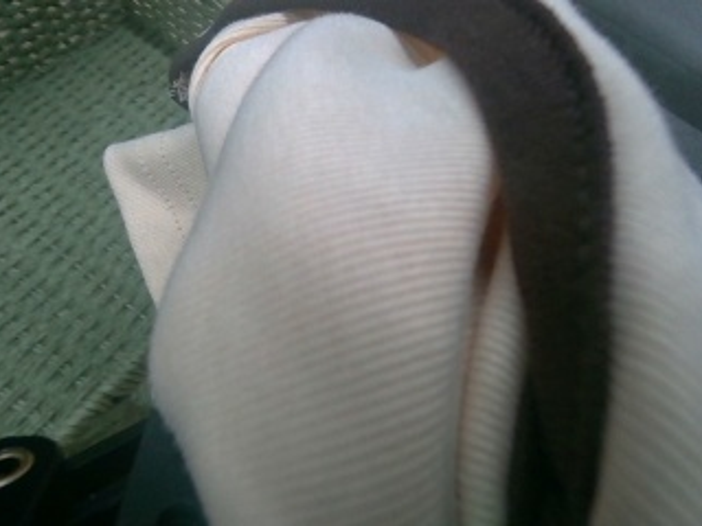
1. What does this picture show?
A bunched, cream-coloured ribbed cloth with a dark brown band across it, in front of a green woven surface.
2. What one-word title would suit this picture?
Fabric
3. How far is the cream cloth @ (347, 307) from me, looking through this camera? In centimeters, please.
Looks like 5.3 cm.
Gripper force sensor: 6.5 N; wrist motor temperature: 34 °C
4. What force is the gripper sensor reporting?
The gripper force sensor is reporting 6.5 N.
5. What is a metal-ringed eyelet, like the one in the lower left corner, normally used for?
It reinforces a hole so that something like a cord or hook can pass through without tearing the material.
